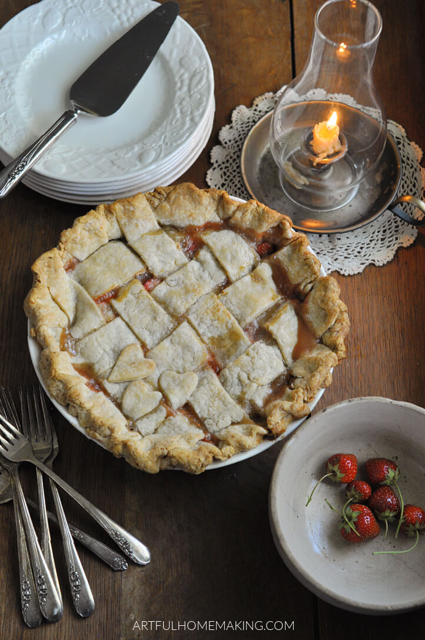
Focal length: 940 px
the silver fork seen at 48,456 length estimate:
18.9 cm
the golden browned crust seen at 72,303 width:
25.1 cm
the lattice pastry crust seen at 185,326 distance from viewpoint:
74.1 cm
